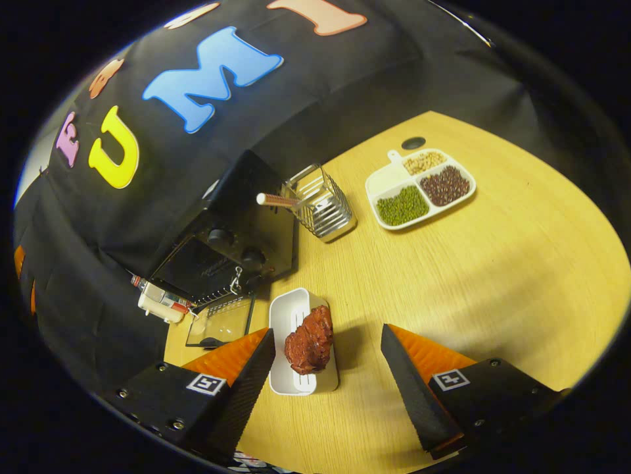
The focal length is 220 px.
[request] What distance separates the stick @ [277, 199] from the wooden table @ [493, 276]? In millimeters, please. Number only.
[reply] 268
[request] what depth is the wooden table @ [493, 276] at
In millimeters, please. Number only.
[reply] 152
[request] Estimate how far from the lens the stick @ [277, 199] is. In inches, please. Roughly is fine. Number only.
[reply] 10
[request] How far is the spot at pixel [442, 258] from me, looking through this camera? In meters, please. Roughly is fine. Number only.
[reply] 0.21
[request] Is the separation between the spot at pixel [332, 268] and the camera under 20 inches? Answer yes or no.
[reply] yes
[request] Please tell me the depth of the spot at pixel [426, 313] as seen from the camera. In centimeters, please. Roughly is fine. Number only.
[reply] 18
